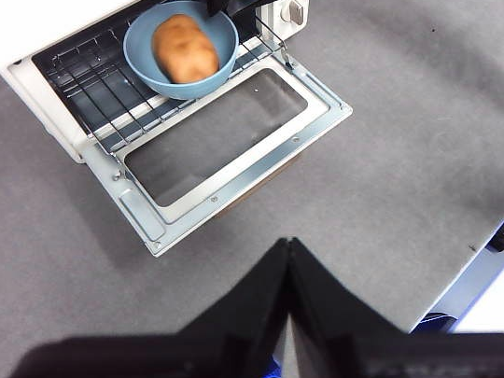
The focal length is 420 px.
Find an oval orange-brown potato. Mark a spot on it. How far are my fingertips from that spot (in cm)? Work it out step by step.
Where the fingertips would meet: pixel (291, 268), depth ≈ 12.3 cm
Oval orange-brown potato: pixel (184, 48), depth ≈ 44.8 cm
Ahead = object depth - fingertip depth = 44.8 - 12.3 = 32.5 cm
Right of the fingertips ≈ -11.0 cm
Down from the fingertips ≈ -15.5 cm
Straight-line distance = √(ahead² + right² + down²) = √(32.5² + (-11.0)² + (-15.5)²) = 37.6 cm
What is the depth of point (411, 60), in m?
0.633
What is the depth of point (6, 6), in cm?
37.5
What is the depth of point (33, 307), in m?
0.455
